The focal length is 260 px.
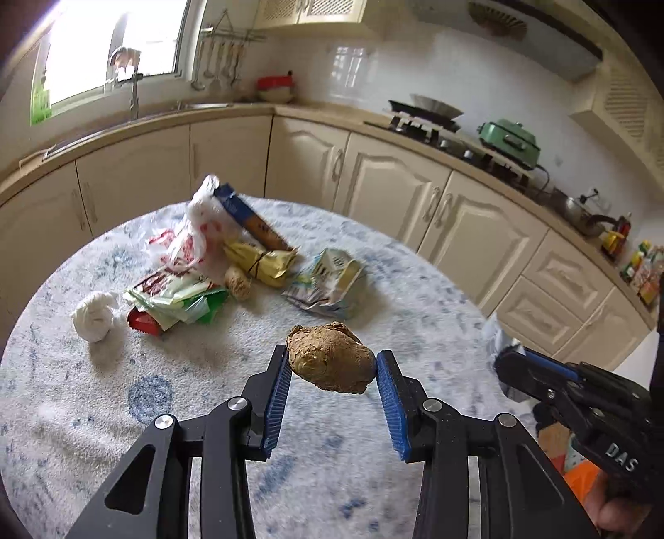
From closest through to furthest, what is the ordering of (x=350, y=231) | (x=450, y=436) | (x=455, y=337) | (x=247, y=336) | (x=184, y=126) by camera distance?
(x=450, y=436), (x=247, y=336), (x=455, y=337), (x=350, y=231), (x=184, y=126)

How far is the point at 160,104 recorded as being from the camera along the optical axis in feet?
2.765

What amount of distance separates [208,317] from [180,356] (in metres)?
0.041

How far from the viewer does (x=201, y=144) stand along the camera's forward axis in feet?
2.490

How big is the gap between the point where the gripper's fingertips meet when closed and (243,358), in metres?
0.089

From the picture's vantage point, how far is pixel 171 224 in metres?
0.290

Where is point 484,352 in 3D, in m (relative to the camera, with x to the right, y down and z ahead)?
(0.158, 0.065, 0.236)

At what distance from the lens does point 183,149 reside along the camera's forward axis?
0.706 m

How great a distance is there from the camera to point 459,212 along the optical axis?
2.698 ft

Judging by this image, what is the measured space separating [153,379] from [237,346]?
0.245ft

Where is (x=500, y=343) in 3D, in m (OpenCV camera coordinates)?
(0.103, 0.032, 0.135)

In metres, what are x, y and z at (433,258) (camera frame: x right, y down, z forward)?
(0.396, -0.129, 0.980)

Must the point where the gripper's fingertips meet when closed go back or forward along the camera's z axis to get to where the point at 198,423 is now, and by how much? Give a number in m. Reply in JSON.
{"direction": "back", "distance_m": 0.061}

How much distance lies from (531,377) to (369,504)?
0.405 ft

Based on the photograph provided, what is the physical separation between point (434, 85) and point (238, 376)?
1.553m

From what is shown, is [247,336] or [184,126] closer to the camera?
[247,336]

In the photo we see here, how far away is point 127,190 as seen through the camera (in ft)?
1.962

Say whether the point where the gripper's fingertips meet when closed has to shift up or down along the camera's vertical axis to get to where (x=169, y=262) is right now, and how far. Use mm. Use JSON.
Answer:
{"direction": "up", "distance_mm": 61}

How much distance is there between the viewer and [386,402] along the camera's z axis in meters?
0.095

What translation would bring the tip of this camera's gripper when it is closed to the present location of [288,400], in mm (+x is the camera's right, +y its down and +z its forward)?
(-31, 42, 38)

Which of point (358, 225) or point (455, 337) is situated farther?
point (358, 225)

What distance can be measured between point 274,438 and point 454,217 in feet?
3.111

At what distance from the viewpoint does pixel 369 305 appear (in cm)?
25.4

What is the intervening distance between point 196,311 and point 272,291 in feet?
0.262

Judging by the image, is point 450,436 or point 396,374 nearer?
point 450,436

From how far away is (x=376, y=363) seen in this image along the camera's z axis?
120 millimetres

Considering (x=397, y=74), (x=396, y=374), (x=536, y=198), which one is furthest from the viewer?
(x=397, y=74)
